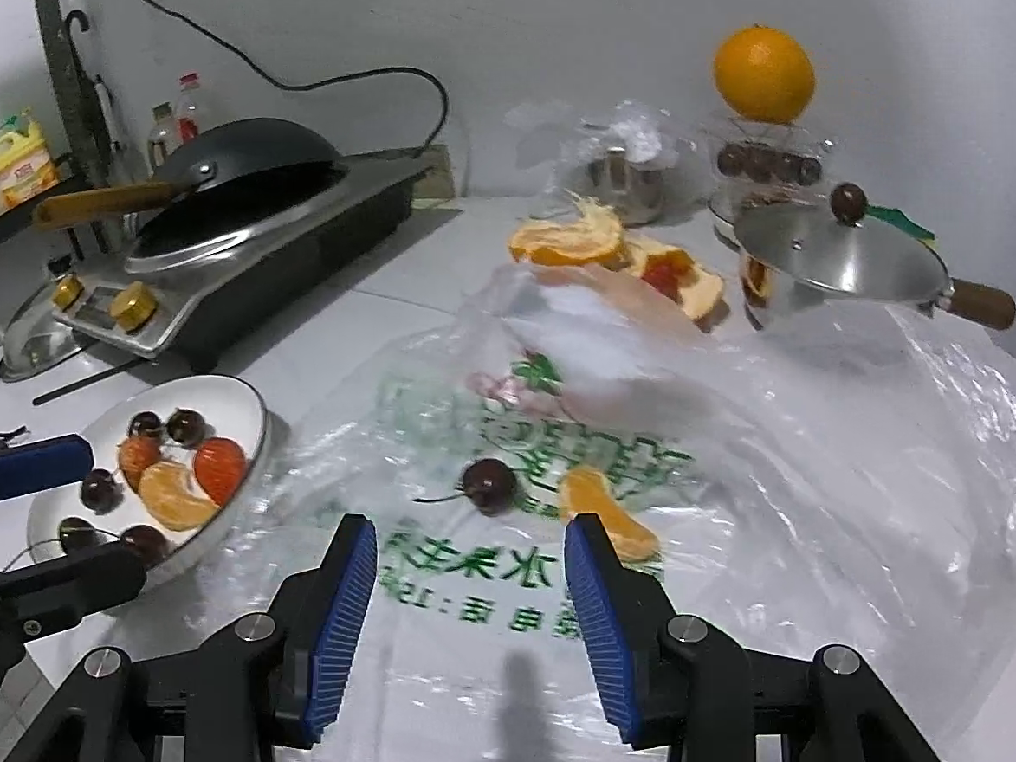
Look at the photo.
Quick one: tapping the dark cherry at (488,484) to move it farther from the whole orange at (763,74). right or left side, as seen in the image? right
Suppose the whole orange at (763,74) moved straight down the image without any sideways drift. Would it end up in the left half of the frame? no
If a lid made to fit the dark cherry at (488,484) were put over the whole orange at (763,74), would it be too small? yes
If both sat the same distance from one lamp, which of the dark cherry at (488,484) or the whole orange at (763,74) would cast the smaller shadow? the dark cherry
